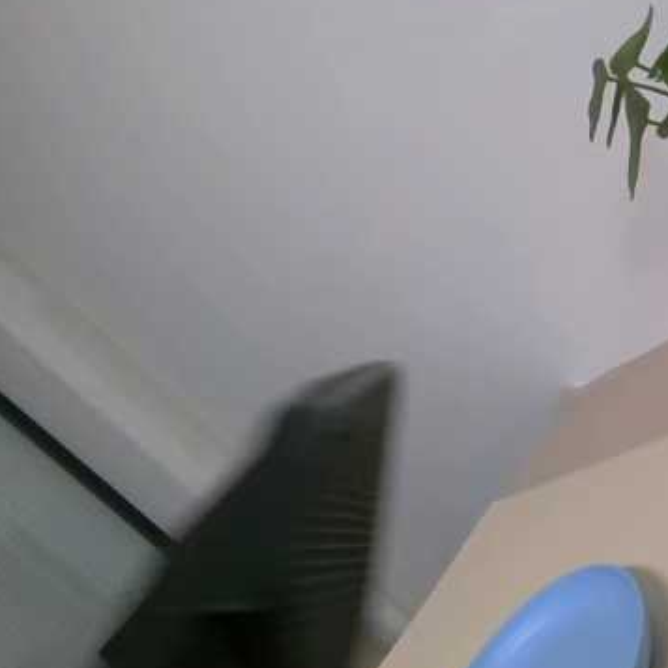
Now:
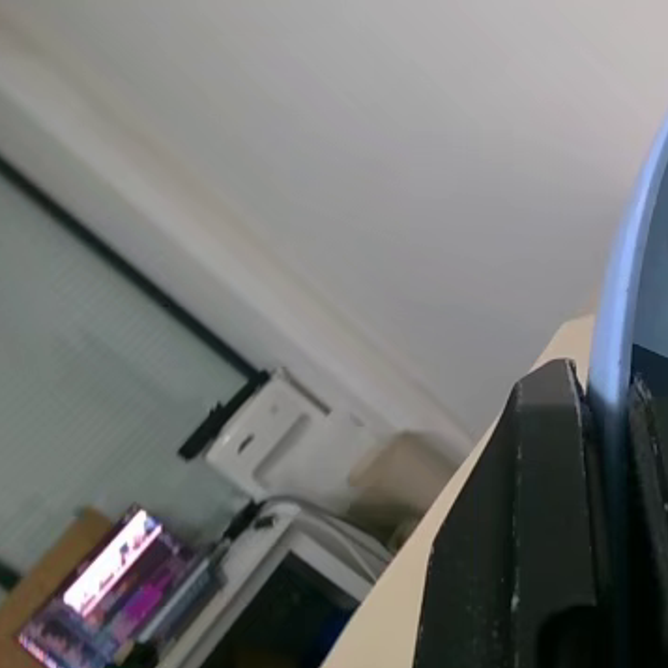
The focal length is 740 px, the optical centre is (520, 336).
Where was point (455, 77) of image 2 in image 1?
[388, 281]
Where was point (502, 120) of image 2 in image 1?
[431, 318]
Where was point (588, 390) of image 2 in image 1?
on the gripper
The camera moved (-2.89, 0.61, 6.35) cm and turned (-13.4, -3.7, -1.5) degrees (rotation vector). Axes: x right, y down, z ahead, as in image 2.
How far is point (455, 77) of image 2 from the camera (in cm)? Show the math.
Same point in image 1: (388, 281)
Lens distortion: small
Without the rotation = (388, 281) rotated by (13.4, 3.7, 1.5) degrees = (436, 99)
Parallax in y = 99 − 77 = 22 px
Pixels from centre = 99 − 336 = -237 px
Depth = (focal length × move down − pixels from centre × move ahead) / parallax = (740 × 0.61 − (-237) × 6.35) / 22 = (451.4 − (-1504.95)) / 22 = 1956.35 / 22 = 88.9 cm
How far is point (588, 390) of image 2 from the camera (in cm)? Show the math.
Same point in image 1: it moves with the camera, so can't triangulate
Depth ≈ 8.5 cm
